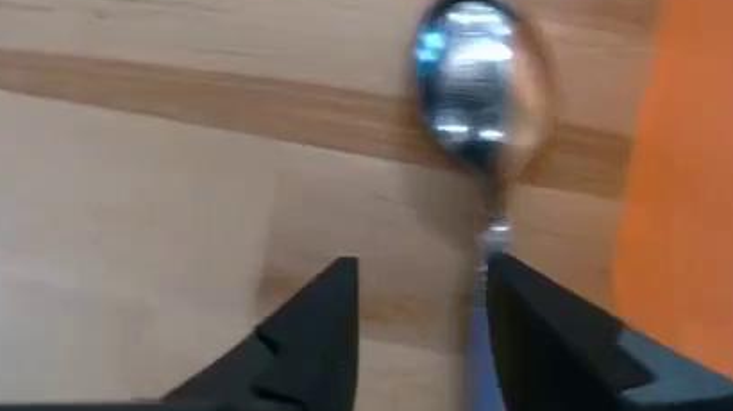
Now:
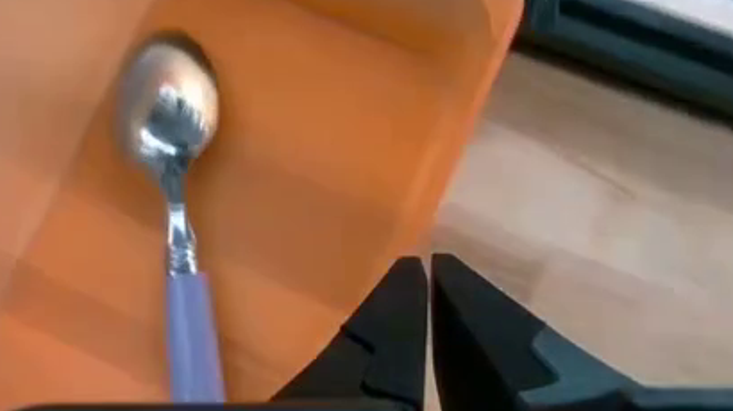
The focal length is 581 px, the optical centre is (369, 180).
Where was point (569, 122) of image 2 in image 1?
out of view
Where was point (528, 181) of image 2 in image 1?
out of view
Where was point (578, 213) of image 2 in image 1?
out of view
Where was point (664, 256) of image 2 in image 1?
out of view
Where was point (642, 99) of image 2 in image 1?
out of view
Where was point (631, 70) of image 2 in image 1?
out of view
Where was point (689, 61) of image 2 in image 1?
out of view
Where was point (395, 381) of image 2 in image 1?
on the gripper
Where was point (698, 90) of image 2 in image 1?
out of view
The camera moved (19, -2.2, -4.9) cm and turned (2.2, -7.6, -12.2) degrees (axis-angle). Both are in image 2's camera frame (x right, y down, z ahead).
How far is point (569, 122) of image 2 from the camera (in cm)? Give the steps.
In image 1: out of view, so can't triangulate
Estimated depth ≈ 18.6 cm
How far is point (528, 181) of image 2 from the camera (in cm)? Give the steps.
In image 1: out of view, so can't triangulate
Estimated depth ≈ 18.3 cm
